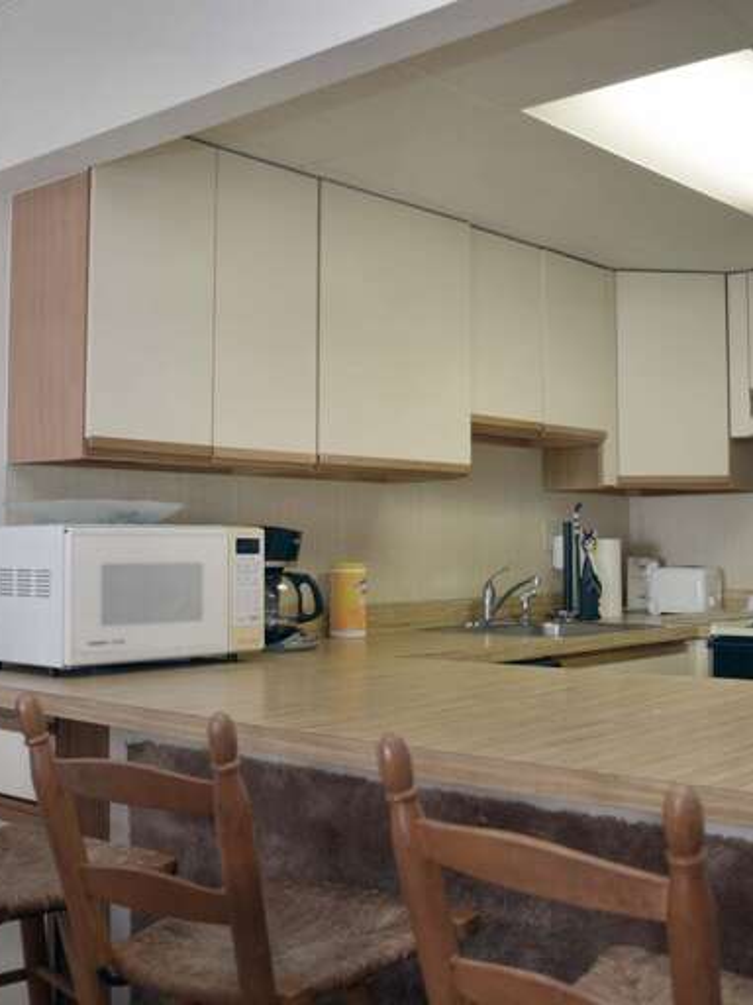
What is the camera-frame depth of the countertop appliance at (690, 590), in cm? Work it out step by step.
Opposite edges: (648, 590), (723, 590)
True size across the line of sight ≈ 28.5 cm
Size in pixels = 723 - 648 = 75 px
Focal length ≈ 1250 px
Distance from the camera = focal length · true size / size in pixels = 1250 · 28.5 / 75 = 475.0 cm
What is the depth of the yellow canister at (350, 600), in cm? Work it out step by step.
Opposite edges: (348, 562), (348, 638)
True size across the line of sight ≈ 22.0 cm
Size in pixels = 638 - 562 = 76 px
Distance from the camera = focal length · true size / size in pixels = 1250 · 22.0 / 76 = 361.8 cm
